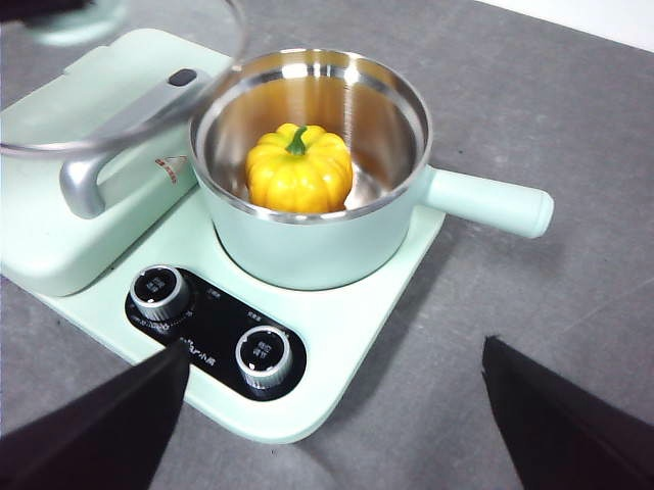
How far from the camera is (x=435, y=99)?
0.53 meters

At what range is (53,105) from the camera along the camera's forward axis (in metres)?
0.38

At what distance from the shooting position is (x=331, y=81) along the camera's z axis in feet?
1.14

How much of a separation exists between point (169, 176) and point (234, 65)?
0.09m

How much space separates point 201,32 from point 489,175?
402 mm

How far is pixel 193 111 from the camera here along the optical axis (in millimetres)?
295

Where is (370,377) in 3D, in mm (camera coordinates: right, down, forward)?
(26, 100, 346)

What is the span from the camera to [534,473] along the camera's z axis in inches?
3.80

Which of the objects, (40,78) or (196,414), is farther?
(40,78)

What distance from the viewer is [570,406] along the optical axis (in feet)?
0.28

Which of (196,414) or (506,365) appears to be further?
(196,414)

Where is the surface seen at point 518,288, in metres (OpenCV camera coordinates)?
(0.155, 0.038, 0.391)

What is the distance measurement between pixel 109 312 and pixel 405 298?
0.727 feet

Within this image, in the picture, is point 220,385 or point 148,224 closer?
point 220,385

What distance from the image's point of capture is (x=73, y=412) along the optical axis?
0.279 ft

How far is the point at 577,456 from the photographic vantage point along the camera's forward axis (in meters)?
0.08

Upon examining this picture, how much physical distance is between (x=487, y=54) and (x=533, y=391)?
570mm

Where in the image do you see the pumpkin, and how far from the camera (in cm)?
(298, 168), 32.2 cm

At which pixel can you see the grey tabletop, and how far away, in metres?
(572, 307), 0.381 metres
